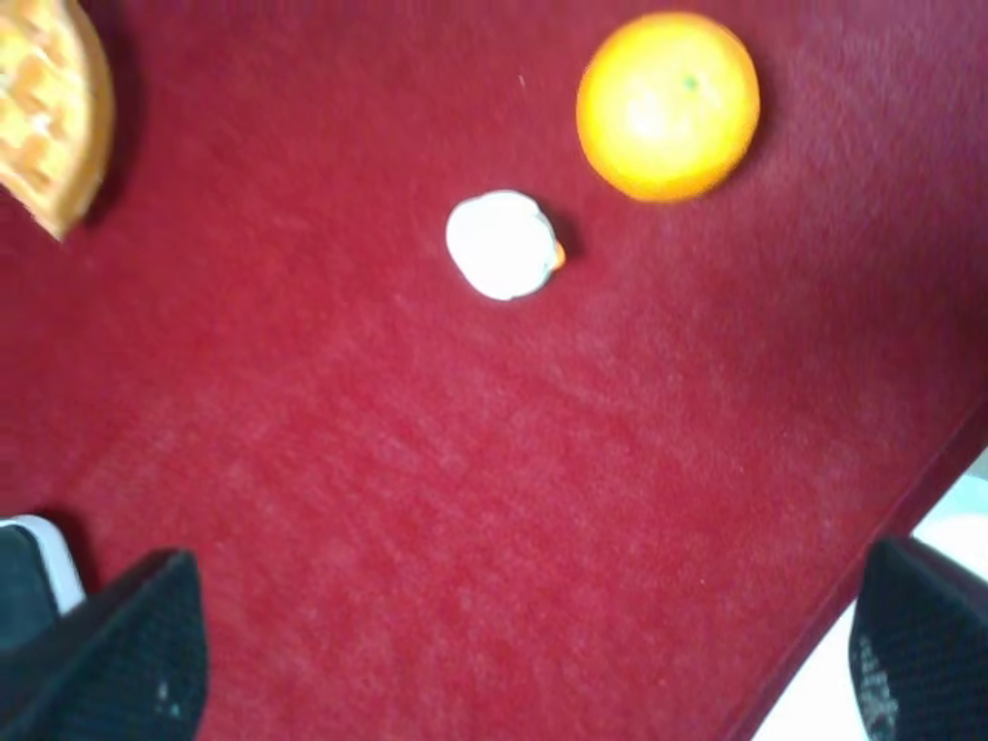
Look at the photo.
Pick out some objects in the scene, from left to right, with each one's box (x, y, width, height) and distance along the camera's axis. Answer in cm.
- small white toy: [446, 190, 119, 111], 39.7 cm
- orange fruit: [577, 12, 183, 189], 37.0 cm

